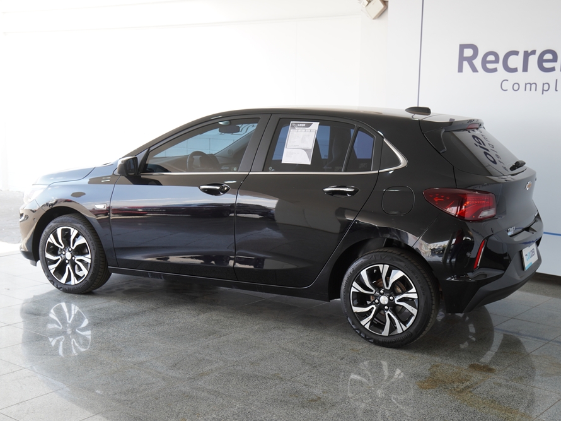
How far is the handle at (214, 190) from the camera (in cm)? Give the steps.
Opposite edges: (198, 187), (230, 187)
True size ~ 21.2 cm
Size in pixels = 230 - 198 = 32 px
Focal length ~ 750 px
Distance = focal length * true size / size in pixels = 750 * 21.2 / 32 = 496.9 cm
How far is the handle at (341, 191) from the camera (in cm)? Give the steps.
Opposite edges: (323, 189), (358, 191)
True size ~ 22.1 cm
Size in pixels = sqrt((358 - 323)**2 + (191 - 189)**2) = 35 px
Distance = focal length * true size / size in pixels = 750 * 22.1 / 35 = 473.6 cm
